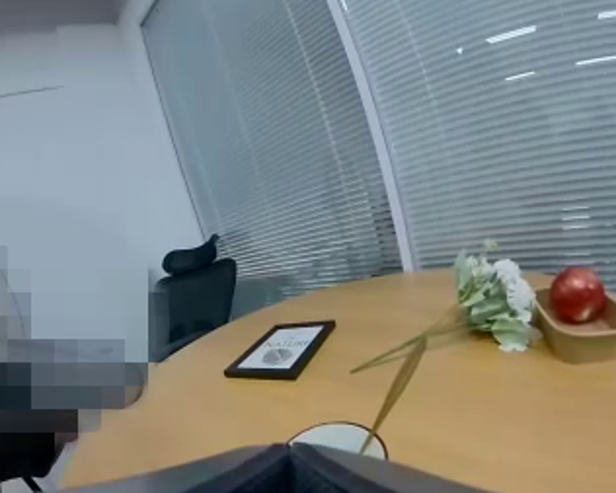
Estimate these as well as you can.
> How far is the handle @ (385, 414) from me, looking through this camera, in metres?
0.302 metres
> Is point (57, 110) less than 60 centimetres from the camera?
No
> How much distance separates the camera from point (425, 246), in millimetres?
841 millimetres
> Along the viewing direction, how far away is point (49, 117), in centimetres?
120.3 centimetres
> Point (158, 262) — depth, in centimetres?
145.6 centimetres
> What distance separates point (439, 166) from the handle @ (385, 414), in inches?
26.5 inches
